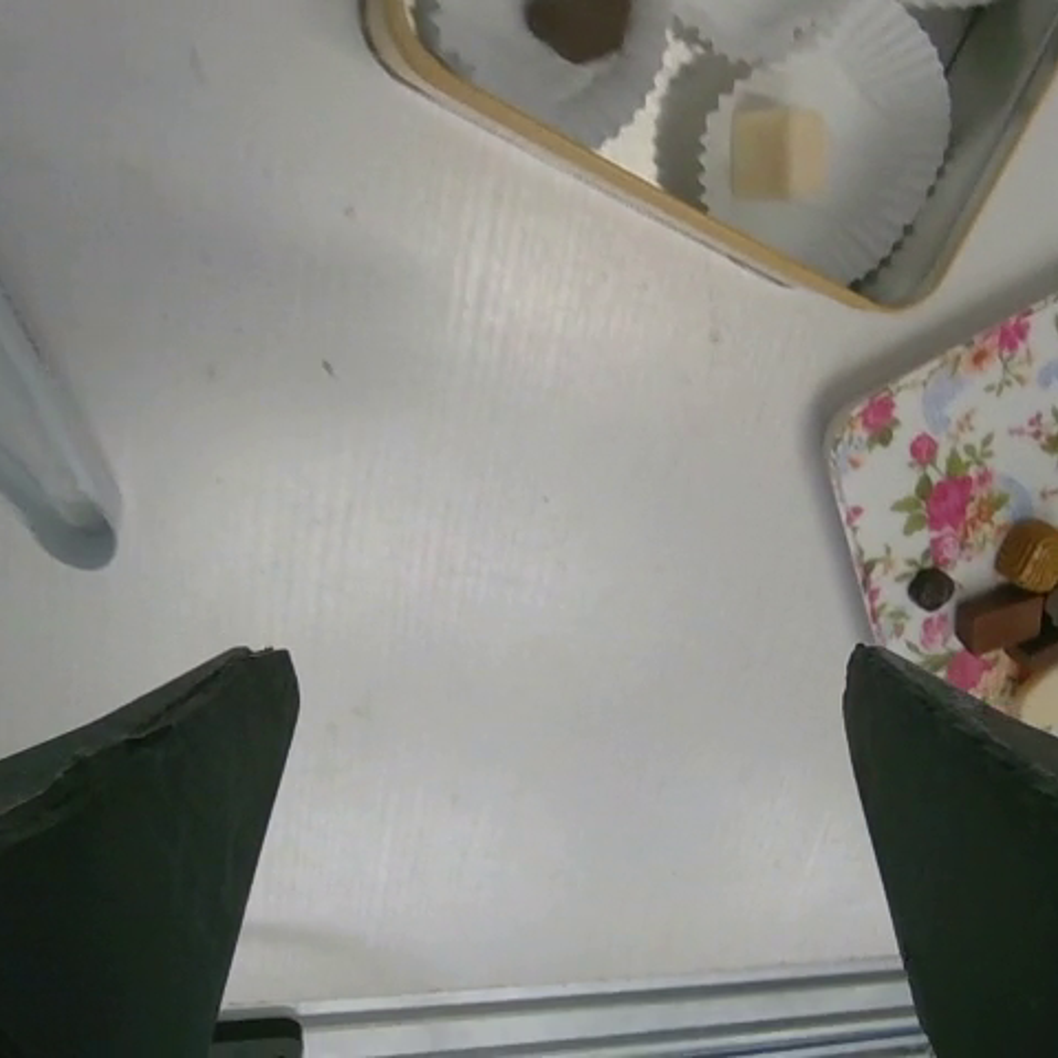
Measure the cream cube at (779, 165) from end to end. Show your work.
Real span: about 2.8 cm
Edges: (779, 104), (779, 201)
Span in pixels = 201 - 104 = 97 px
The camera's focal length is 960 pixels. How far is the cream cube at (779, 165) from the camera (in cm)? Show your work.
Depth = focal length * real span / span in pixels = 960 * 2.8 / 97 = 27.7 cm
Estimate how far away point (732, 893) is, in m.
0.458
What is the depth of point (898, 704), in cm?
12.2
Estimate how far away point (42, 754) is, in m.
0.098
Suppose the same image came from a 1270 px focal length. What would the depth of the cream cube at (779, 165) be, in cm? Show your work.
Depth = focal length * real span / span in pixels = 1270 * 2.8 / 97 = 36.7 cm
